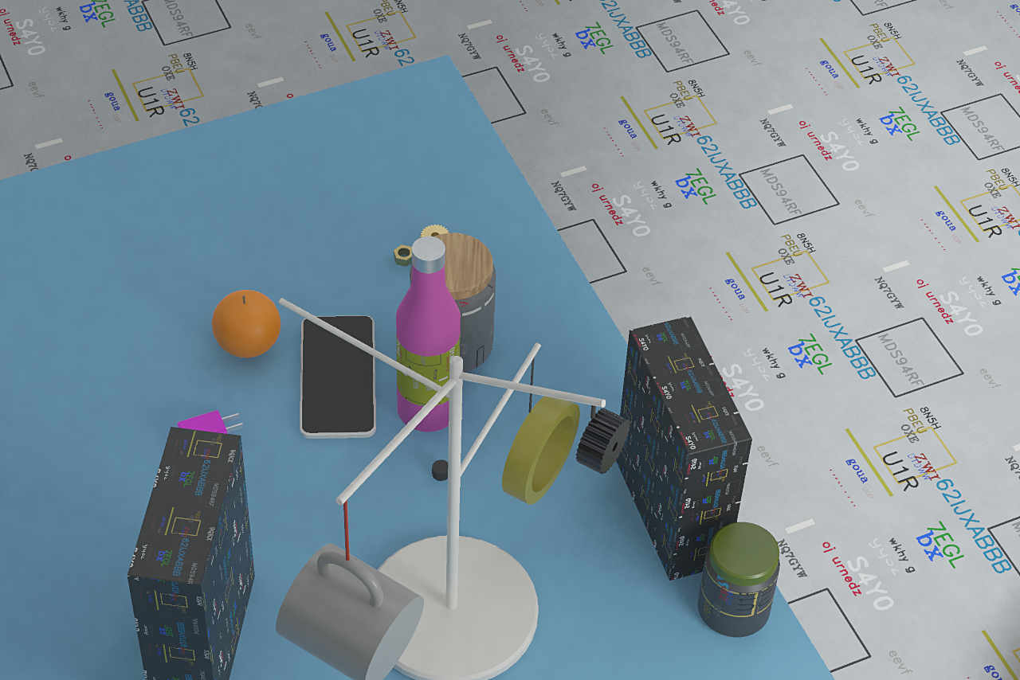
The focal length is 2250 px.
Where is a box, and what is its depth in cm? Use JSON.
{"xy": [194, 559], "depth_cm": 182.2}
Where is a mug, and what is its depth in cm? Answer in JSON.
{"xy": [349, 615], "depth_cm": 176.1}
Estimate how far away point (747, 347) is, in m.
3.406
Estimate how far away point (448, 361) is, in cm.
211.0
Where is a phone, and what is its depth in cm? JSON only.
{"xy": [337, 380], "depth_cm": 220.9}
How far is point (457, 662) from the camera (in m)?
1.999
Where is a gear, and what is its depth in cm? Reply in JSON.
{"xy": [602, 440], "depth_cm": 171.7}
